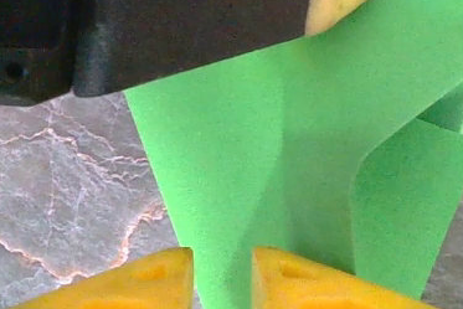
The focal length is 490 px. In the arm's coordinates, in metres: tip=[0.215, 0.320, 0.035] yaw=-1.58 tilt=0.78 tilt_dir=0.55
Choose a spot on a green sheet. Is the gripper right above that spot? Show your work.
Green sheet: at (293, 147)
Going straight down, the gripper lands at: (238, 265)
Error right in the image ≈ 0.014 m
Error up in the image ≈ 0.024 m
Image right, in the arm's axes = (cos(yaw), sin(yaw)) = (cos(-1.58), sin(-1.58)) = (-0.009, -1.000)
Image up, in the arm's axes = (-sin(yaw), cos(yaw)) = (1.000, -0.009)
Move = error right × image right + error up × image up = 0.014 × (-0.009, -1.000) + 0.024 × (1.000, -0.009) = (0.024, -0.014) m
New position = tip + move = (0.215, 0.320) + (0.024, -0.014) = (0.239, 0.306) m
Length of the move = √(0.024² + (-0.014)²) = 0.028 m
Lined up (within 0.02 m)? 0.028 ≥ 0.02, so no
